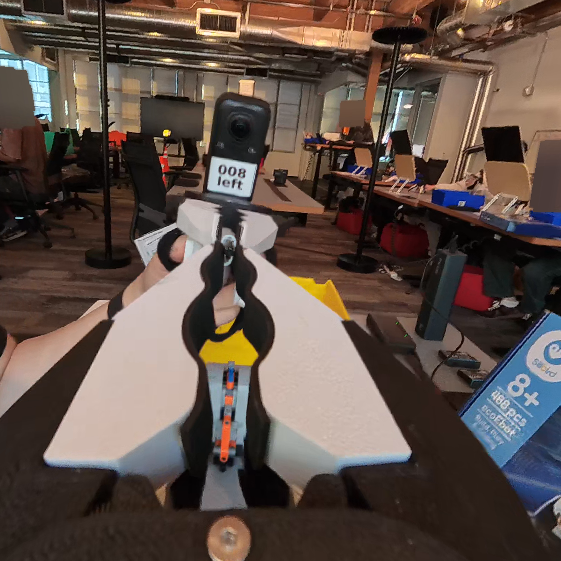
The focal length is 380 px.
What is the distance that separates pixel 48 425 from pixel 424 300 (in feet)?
2.641

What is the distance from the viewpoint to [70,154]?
4.659 meters

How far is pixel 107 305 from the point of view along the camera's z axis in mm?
363

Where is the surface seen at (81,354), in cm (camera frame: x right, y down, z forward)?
(-4.5, 1.7, 8.0)

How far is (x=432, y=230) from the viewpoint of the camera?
3762 millimetres

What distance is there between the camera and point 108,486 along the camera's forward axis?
0.190ft

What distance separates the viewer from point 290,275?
10.757 ft

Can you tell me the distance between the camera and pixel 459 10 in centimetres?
512.2

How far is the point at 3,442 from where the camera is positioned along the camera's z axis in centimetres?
6.1

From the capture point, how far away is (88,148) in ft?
14.242

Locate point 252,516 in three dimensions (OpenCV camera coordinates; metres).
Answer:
(-0.004, 0.033, 0.053)

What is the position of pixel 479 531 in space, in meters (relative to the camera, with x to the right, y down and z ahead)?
(0.028, 0.036, 0.059)

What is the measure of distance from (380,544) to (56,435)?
5.5cm

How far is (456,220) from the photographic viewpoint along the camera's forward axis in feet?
9.417
